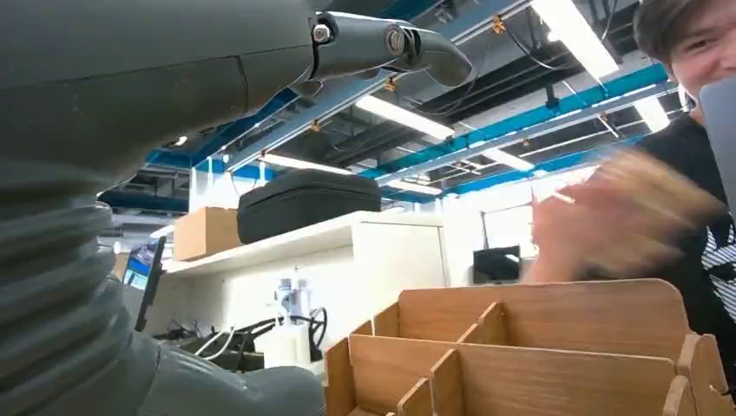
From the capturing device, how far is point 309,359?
23.53 inches

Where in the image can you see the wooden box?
[520,354]

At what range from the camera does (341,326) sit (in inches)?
29.23

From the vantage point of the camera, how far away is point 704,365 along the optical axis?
0.475 feet

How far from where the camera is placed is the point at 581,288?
20.6 cm
